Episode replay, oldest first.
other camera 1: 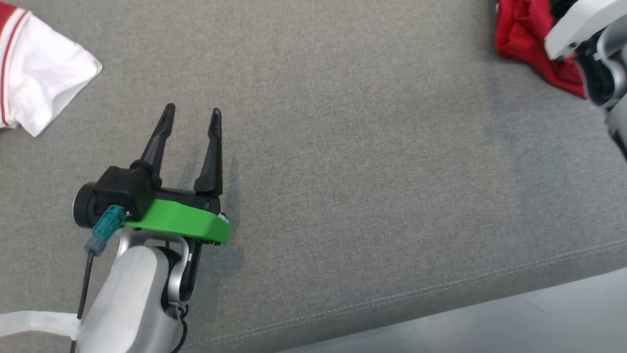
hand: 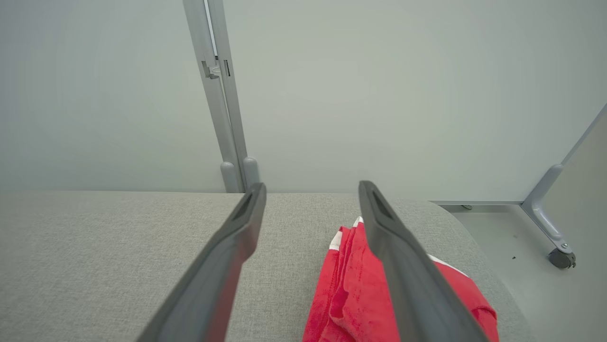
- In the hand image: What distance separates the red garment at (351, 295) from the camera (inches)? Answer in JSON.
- {"value_in": 7.0}
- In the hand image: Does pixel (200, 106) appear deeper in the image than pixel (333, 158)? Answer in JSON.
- {"value": false}
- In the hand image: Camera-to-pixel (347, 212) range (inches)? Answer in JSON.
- {"value_in": 13.5}
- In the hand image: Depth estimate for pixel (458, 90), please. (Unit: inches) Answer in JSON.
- {"value_in": 20.6}
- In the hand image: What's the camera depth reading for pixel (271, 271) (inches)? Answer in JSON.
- {"value_in": 10.2}
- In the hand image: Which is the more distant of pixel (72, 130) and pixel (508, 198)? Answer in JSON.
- {"value": "pixel (508, 198)"}
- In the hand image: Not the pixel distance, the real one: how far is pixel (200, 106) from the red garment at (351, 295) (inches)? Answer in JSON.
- {"value_in": 20.7}
